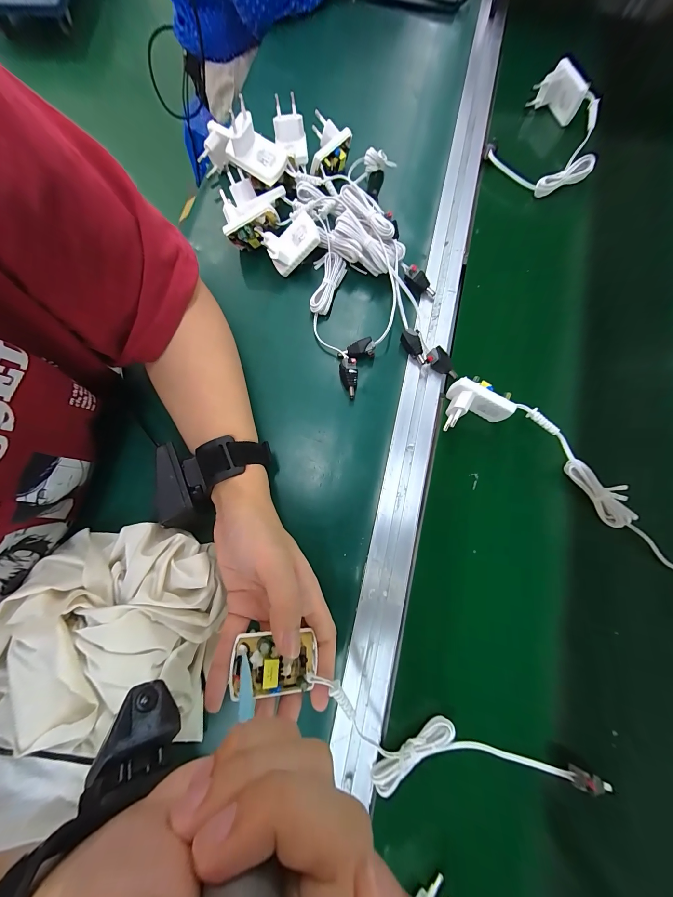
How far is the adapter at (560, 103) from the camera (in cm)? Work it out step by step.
Opposite edges: (589, 83), (511, 180)
Actual size: about 16.0 cm
Size in pixels = sqrt((589 - 511)^2 + (180 - 83)^2) = 124 px
Focal length: about 300 px
Depth = focal length * actual size / size in pixels = 300 * 16.0 / 124 = 38.7 cm
